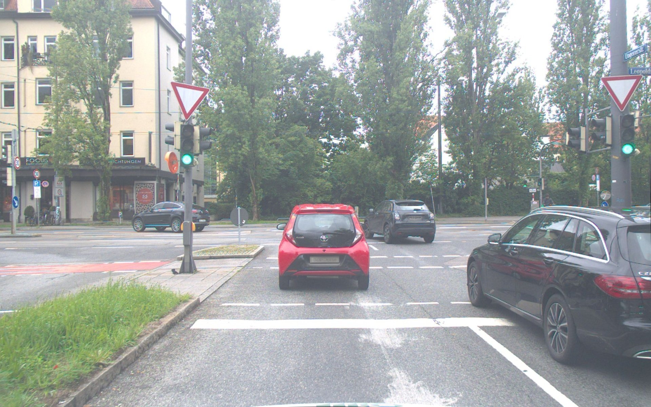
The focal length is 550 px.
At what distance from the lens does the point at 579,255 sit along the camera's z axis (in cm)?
530

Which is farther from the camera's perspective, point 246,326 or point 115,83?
point 115,83

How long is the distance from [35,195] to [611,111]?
51.1m

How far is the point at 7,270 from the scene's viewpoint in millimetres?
13590

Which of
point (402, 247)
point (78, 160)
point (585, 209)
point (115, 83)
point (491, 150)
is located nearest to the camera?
point (585, 209)

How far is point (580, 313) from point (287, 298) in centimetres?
482

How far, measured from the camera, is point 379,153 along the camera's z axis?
4353 cm

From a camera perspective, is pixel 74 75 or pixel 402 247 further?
pixel 74 75

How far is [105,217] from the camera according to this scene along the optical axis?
43814mm

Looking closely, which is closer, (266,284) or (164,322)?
(164,322)

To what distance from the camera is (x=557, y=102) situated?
162 ft

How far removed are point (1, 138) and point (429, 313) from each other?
53.0 metres

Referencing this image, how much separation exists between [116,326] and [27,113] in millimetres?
50403

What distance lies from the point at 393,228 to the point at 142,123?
121 feet

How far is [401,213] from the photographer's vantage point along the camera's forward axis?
19018 millimetres

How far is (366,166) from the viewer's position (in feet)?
161

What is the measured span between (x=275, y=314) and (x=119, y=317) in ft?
7.70

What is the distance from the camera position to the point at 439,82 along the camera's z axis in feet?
132

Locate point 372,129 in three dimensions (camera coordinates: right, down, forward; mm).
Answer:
(3254, -5301, 43028)

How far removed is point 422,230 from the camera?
1908cm

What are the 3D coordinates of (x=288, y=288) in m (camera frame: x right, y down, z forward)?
(-0.73, 1.43, 9.29)

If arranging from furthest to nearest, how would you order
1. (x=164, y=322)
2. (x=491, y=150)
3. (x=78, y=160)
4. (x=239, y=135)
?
1. (x=491, y=150)
2. (x=78, y=160)
3. (x=239, y=135)
4. (x=164, y=322)

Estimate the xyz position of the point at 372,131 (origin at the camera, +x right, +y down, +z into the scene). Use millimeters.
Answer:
(3353, -5304, 44474)
